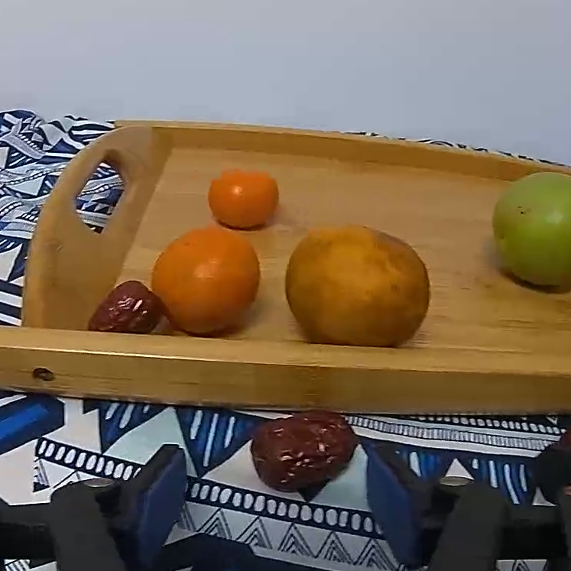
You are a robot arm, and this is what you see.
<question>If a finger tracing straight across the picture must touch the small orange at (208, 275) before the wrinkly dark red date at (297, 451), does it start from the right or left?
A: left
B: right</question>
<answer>A</answer>
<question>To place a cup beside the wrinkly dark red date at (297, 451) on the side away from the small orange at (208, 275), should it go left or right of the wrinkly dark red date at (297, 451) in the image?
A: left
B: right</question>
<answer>B</answer>
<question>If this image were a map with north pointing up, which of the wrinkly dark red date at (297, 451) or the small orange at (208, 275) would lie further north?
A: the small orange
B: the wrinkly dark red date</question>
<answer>A</answer>
